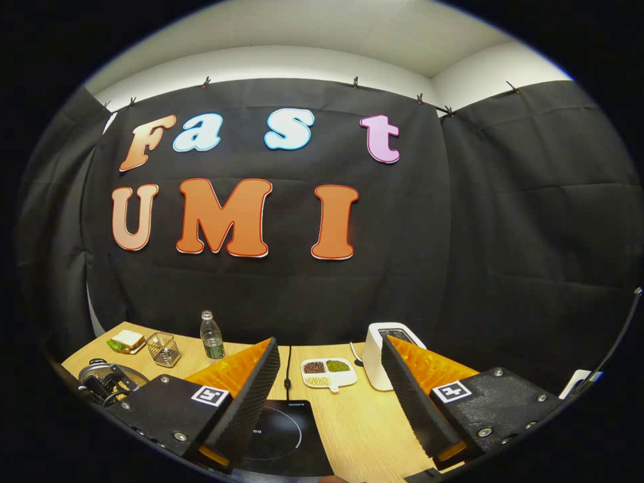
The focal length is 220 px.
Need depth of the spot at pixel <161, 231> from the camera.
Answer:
The depth is 57.2 centimetres.
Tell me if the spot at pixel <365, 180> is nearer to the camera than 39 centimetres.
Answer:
Nope
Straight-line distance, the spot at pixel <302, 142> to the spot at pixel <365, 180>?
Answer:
They're about 25.6 centimetres apart.
